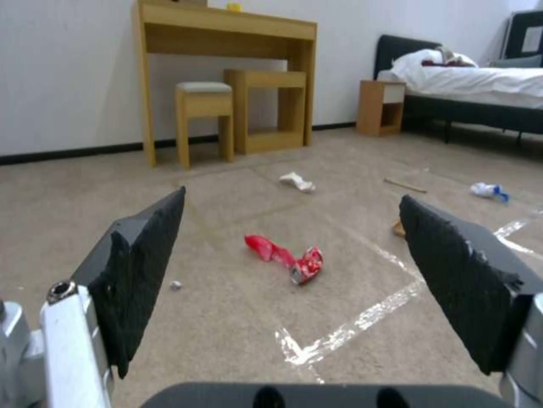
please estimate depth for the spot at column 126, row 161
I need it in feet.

Approx. 6.2 feet.

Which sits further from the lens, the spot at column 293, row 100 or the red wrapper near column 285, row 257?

The spot at column 293, row 100.

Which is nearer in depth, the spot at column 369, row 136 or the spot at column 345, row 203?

The spot at column 345, row 203.

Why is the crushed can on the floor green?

The crushed can on the floor is actually red, not green.

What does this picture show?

It shows a bedroom floor scattered with litter, seen between two dark gripper fingers, with wooden furniture and a bed in the background.

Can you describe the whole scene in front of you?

I'm looking across a beige floor with bits of litter on it, including a crushed red can, a red wrapper and a crumpled white piece. Wooden furniture stands against a pale wall at the back, and a bed with white bedding is at the right. Two dark gripper fingers reach in from either side, and there are white lines marked on the floor.

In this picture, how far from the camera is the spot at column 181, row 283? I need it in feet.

Approx. 2.9 feet.

